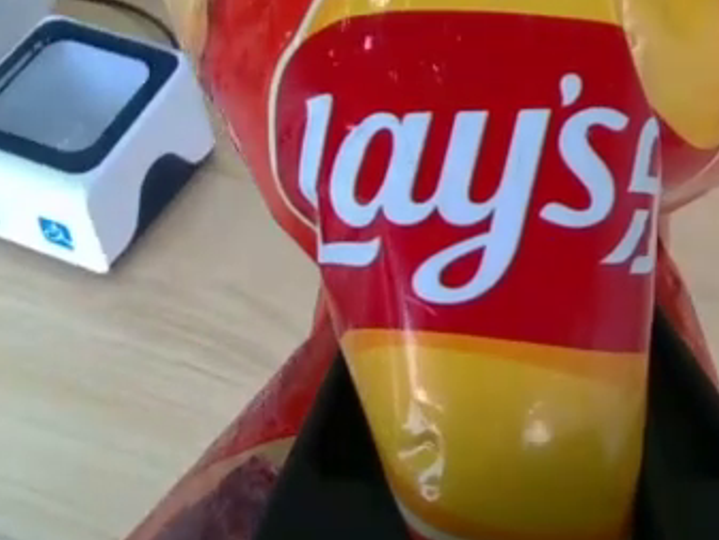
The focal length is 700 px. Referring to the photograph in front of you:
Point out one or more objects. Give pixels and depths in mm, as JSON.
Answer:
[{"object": "scanner", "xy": [69, 137], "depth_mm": 358}, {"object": "red chip bag", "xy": [485, 233], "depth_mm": 62}]

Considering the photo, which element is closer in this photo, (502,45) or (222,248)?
(502,45)

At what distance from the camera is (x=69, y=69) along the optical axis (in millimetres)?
383

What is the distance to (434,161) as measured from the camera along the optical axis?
2.49 inches

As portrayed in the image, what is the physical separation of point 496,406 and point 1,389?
1.074 ft

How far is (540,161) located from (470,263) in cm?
1.1

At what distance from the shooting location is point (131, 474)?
0.31 metres

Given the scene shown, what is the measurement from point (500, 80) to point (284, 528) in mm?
48

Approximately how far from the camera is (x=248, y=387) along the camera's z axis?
13.18 inches

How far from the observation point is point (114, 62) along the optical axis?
0.38 m

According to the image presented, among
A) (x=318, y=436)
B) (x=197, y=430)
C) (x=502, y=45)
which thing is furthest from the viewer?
(x=197, y=430)

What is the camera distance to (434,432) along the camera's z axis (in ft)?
0.21

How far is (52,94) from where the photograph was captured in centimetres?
37.4

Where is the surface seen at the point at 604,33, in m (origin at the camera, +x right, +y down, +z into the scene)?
(0.022, -0.022, 0.062)

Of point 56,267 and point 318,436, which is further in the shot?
point 56,267

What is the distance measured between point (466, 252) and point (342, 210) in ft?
0.04

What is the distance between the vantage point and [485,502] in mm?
65

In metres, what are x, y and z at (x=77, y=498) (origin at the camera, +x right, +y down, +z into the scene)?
(-0.116, 0.095, 0.304)
